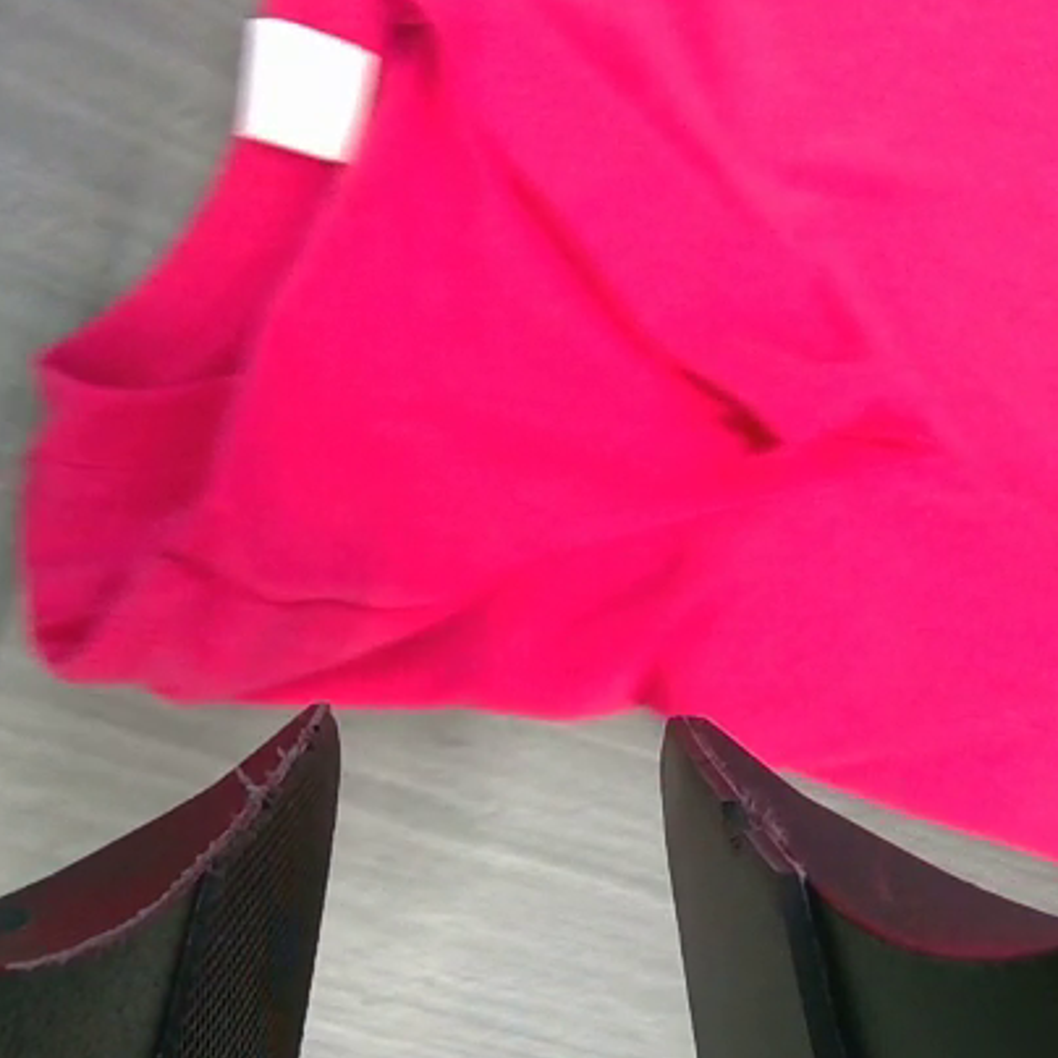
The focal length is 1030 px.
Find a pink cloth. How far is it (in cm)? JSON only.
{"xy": [847, 373], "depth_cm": 27.6}
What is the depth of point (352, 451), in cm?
24.3
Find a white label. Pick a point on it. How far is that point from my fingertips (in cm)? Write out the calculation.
Where the fingertips would meet: pixel (508, 742), depth ~ 14.9 cm
White label: pixel (305, 79), depth ~ 23.8 cm
Ahead = object depth - fingertip depth = 23.8 - 14.9 = 8.9 cm
Right of the fingertips ~ -5.0 cm
Down from the fingertips ~ -14.3 cm
Straight-line distance = sqrt(ahead**2 + right**2 + down**2) = sqrt(8.9**2 + (-5.0)**2 + (-14.3)**2) = 17.6 cm
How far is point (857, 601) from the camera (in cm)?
28.1
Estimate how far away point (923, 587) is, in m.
0.287
